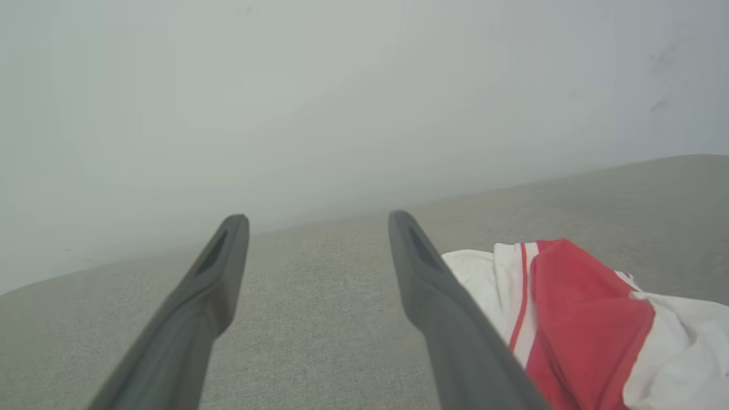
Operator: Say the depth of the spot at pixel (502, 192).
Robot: Approx. 49.0 centimetres
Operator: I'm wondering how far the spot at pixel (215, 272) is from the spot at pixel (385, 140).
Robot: Approx. 54.4 centimetres
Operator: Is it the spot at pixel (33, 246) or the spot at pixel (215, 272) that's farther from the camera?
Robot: The spot at pixel (33, 246)
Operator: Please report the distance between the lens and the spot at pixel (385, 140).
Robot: Approx. 60.6 centimetres
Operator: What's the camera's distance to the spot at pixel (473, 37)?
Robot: Approx. 56.2 centimetres
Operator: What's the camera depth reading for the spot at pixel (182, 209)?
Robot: Approx. 57.4 centimetres
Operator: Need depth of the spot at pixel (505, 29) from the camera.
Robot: Approx. 56.8 centimetres
